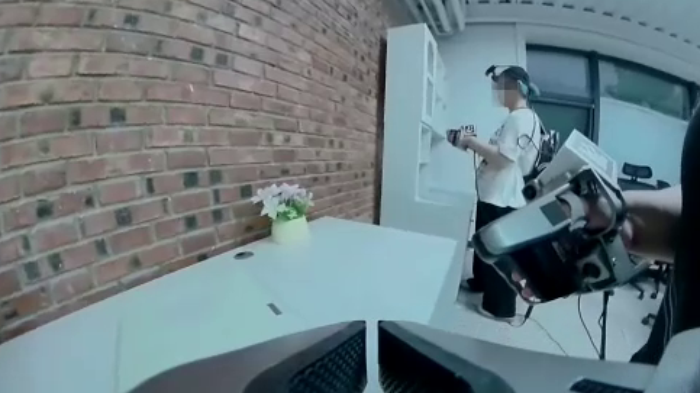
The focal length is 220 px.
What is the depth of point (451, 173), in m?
2.053
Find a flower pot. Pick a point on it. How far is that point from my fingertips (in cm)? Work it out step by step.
Where the fingertips would meet: pixel (394, 312), depth ~ 11.0 cm
Flower pot: pixel (286, 232), depth ~ 66.4 cm
Ahead = object depth - fingertip depth = 66.4 - 11.0 = 55.4 cm
Right of the fingertips ~ -30.4 cm
Down from the fingertips ~ 1.2 cm
Distance = sqrt(ahead**2 + right**2 + down**2) = sqrt(55.4**2 + (-30.4)**2 + 1.2**2) = 63.2 cm
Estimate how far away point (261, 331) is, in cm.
31.8
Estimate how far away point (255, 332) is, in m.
0.311
